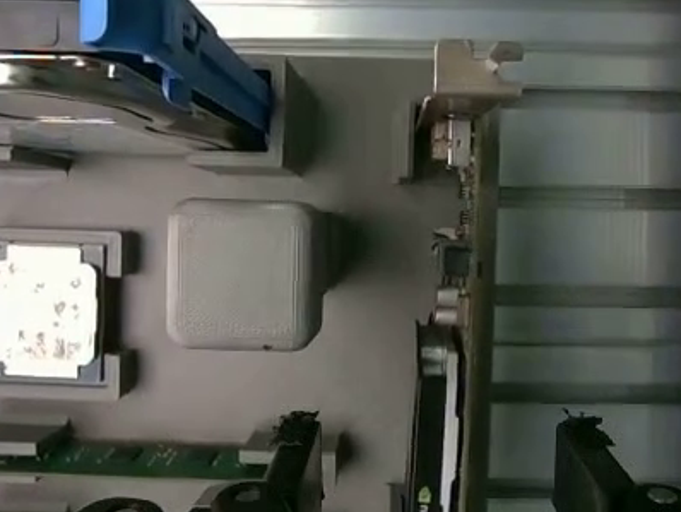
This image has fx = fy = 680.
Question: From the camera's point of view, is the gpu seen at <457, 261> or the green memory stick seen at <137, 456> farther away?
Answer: The green memory stick.

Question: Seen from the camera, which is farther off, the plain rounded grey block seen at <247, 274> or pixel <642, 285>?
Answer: Pixel <642, 285>.

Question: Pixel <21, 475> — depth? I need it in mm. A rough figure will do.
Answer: About 255 mm.

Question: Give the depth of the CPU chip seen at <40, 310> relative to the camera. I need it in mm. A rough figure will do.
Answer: About 264 mm.

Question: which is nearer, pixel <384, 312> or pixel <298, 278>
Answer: Pixel <298, 278>.

